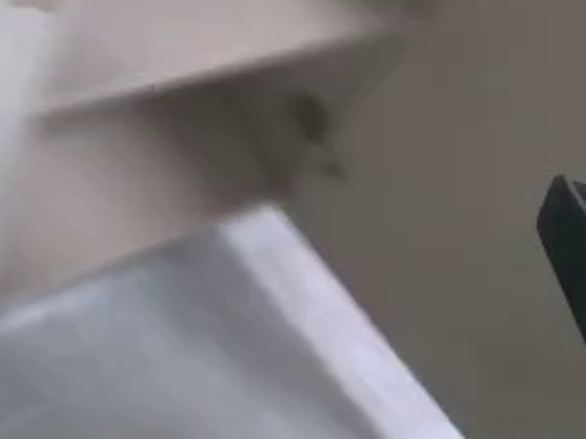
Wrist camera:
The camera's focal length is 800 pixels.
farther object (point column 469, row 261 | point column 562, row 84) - point column 469, row 261
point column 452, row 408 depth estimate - 36 inches
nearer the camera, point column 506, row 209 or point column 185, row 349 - point column 506, row 209
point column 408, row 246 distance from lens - 33 inches
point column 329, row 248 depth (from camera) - 36 inches
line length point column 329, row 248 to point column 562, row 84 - 13 inches
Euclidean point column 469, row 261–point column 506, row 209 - 3 inches
